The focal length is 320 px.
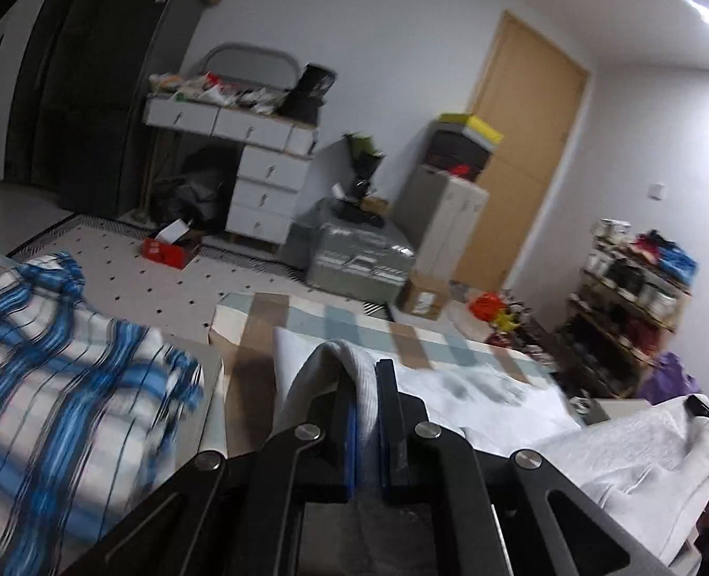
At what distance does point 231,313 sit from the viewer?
0.466 m

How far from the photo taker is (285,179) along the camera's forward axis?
5.003ft

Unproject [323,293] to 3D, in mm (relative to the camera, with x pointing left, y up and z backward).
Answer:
(153, -28, -1571)

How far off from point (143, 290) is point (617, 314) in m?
2.264

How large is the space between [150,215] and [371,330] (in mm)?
1657

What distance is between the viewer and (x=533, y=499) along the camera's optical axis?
0.052 m

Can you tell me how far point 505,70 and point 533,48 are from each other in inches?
14.66

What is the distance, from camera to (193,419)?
0.808ft

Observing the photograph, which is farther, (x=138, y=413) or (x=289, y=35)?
(x=289, y=35)

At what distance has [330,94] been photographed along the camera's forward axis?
1.710 metres

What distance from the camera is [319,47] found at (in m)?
1.553

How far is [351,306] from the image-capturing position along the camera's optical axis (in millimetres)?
1546

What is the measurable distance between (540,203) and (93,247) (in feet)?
9.805

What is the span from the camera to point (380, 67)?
1658 mm

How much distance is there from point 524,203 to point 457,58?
1.195m

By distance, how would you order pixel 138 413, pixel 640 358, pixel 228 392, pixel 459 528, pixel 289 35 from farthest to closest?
1. pixel 289 35
2. pixel 640 358
3. pixel 228 392
4. pixel 138 413
5. pixel 459 528

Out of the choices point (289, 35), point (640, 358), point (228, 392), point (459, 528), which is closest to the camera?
point (459, 528)

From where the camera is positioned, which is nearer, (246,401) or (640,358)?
(246,401)

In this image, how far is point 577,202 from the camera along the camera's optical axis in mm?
1929

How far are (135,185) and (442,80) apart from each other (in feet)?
6.583

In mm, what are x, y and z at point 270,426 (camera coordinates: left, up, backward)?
(94, -152, -325)

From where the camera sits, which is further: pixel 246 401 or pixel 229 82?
pixel 229 82

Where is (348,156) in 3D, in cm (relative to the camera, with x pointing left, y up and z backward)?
(4.4, 82.0, -190.2)
